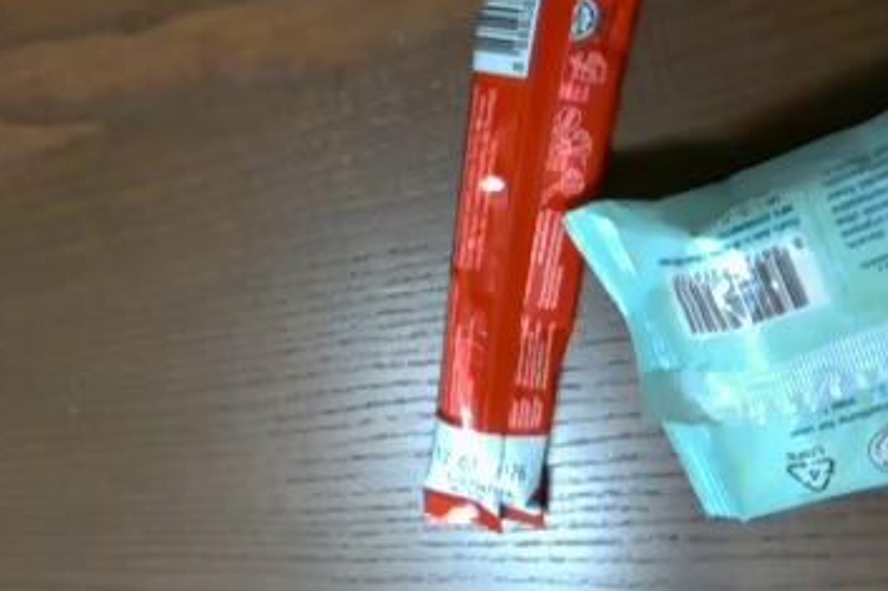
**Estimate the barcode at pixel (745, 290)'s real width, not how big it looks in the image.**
15mm.

